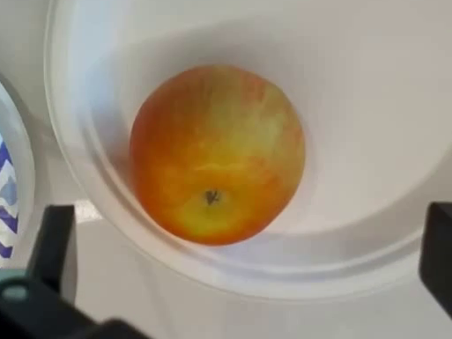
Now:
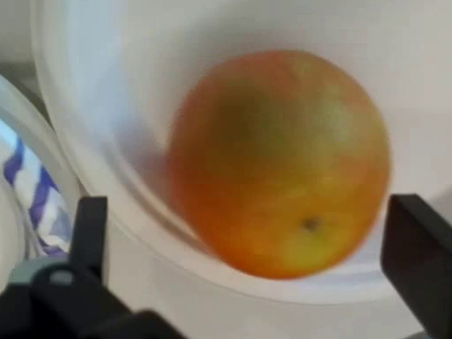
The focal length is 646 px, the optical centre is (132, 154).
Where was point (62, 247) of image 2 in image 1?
[5, 208]
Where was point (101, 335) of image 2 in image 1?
on the gripper
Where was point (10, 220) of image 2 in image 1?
out of view
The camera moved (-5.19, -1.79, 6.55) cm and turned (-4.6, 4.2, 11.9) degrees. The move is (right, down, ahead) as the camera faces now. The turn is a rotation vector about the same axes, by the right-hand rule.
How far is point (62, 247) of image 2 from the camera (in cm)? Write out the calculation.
In image 1: (5, 208)
Lens distortion: small
With the camera's turn undone = (5, 208) rotated by (4.6, -4.2, -11.9) degrees = (-35, 187)
Parallax in x = -35 − 62 = -97 px
Pixels from centre = -35 − 132 = -167 px
Depth = (focal length × move right − pixels from centre × move ahead) / parallax = (646 × (-5.19) − (-167) × 6.55) / (-97) = (-3352.74 − (-1093.85)) / (-97) = -2258.89 / (-97) = 23.3 cm
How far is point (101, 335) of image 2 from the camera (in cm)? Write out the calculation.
In image 1: it moves with the camera, so can't triangulate
Depth ≈ 9.6 cm
